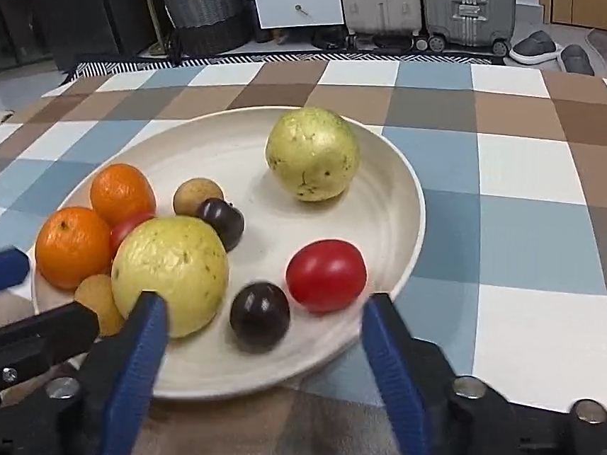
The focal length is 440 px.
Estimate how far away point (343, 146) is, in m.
0.216
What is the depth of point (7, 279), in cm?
17.0
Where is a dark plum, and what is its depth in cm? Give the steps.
Location: (259, 315)
Edge pixels: (229, 318), (290, 318)
Apparent size = 290 − 229 = 61 px
Physical size ≈ 2.4 cm
Depth = focal length × physical size / apparent size = 440 × 2.4 / 61 = 17.3 cm
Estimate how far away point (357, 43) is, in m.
1.636
